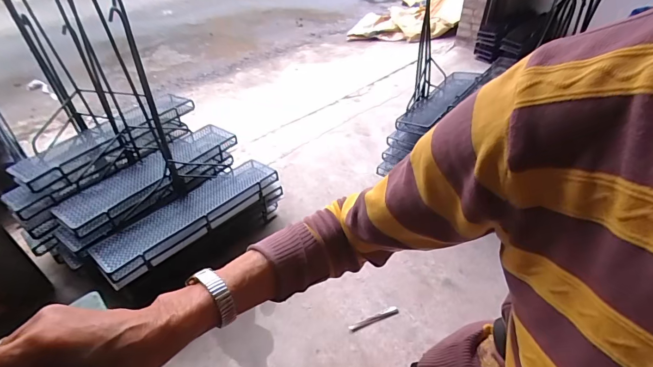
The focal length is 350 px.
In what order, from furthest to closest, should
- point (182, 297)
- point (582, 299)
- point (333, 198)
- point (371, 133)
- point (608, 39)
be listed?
point (371, 133) > point (333, 198) > point (182, 297) > point (582, 299) > point (608, 39)

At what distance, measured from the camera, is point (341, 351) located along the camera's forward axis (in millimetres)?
1056

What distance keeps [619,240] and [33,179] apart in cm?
137.1

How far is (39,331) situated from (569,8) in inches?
59.29

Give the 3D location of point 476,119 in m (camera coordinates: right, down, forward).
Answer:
(0.096, -0.041, 0.228)

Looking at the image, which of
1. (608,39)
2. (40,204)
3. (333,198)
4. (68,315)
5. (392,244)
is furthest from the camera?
(333,198)

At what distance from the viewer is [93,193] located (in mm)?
1151

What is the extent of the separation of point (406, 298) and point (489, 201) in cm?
101.1

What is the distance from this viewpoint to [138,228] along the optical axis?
112.0cm

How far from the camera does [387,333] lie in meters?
1.102

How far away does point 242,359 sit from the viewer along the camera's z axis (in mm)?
1020

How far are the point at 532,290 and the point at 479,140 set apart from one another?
11.2cm

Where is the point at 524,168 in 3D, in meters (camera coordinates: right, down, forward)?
(0.113, -0.009, 0.203)

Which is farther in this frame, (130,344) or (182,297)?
(182,297)

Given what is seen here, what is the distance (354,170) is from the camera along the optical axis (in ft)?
5.889

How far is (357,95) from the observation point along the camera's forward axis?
2557 millimetres

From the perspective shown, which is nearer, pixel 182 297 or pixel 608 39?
pixel 608 39

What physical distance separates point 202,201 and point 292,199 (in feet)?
1.589

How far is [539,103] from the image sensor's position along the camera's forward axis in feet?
0.626

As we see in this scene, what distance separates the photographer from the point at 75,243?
1051 millimetres

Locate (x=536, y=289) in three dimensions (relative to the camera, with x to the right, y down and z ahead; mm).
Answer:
(142, 72, 239)

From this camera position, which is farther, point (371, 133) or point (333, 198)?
point (371, 133)

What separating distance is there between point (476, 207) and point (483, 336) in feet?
0.693
